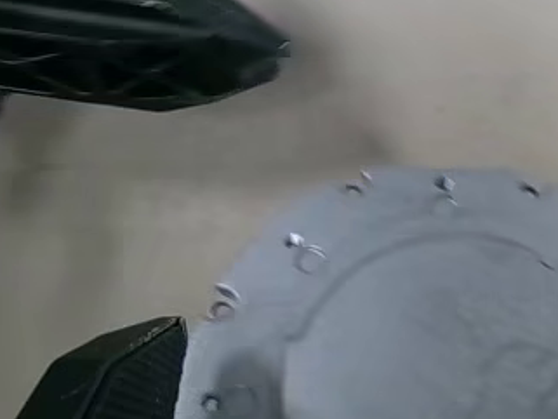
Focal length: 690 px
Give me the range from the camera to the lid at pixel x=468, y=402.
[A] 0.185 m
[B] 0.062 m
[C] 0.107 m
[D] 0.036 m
[C]
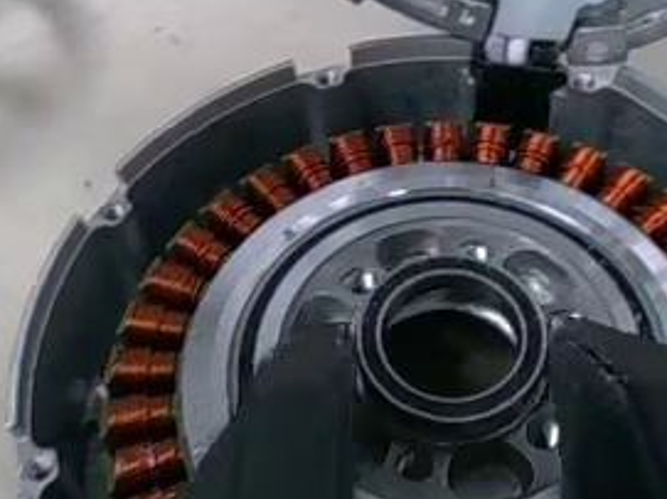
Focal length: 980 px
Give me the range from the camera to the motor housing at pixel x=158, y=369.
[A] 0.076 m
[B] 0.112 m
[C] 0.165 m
[B]
